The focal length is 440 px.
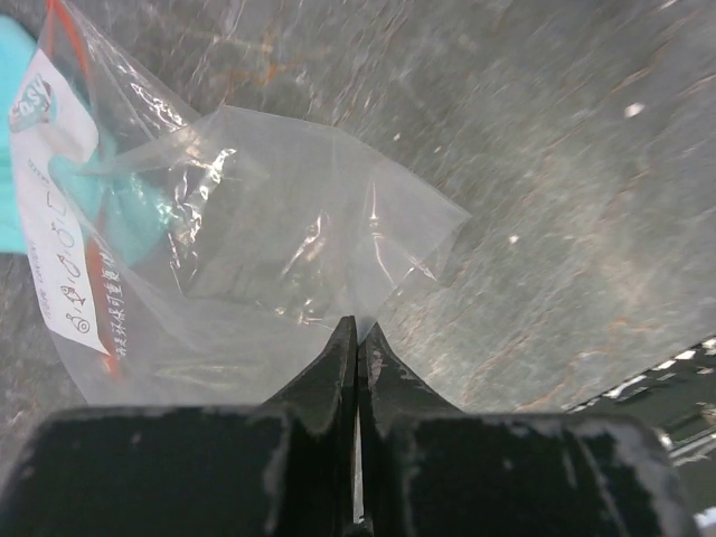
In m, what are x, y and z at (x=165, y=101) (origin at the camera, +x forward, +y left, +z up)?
(0.277, 0.128, 0.106)

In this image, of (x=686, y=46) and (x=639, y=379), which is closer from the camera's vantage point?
(x=686, y=46)

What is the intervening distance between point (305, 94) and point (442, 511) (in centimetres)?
27.1

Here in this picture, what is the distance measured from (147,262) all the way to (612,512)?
31.4 centimetres

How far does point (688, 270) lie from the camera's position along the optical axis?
266mm

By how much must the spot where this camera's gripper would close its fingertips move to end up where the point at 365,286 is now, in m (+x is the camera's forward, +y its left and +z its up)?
(0.140, -0.003, 0.006)

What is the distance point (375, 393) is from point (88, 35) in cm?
30.8

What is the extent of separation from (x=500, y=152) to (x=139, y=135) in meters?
0.229

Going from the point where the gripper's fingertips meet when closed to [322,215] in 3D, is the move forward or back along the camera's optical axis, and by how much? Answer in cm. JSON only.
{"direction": "forward", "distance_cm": 13.3}

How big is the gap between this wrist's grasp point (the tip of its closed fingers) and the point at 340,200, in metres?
0.144

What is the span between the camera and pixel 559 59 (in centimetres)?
24.6

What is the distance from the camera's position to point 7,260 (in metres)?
0.323

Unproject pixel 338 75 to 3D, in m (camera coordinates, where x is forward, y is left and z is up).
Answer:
(0.262, 0.016, 0.116)

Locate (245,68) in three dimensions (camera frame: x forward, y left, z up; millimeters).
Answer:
(268, 74, 123)

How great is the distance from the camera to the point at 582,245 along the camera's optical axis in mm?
270

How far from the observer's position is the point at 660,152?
0.251 meters

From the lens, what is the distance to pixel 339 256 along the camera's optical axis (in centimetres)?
28.7

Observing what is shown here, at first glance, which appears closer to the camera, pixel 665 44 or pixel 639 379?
pixel 665 44

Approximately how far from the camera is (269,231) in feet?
0.945

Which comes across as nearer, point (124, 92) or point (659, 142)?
point (659, 142)

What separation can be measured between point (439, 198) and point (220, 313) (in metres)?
0.168

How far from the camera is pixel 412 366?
305mm

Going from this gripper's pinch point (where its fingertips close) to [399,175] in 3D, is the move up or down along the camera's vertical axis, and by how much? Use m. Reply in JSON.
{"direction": "up", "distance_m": 0.077}

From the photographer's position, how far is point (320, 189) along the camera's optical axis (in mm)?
279

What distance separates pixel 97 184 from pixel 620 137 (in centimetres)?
32.4
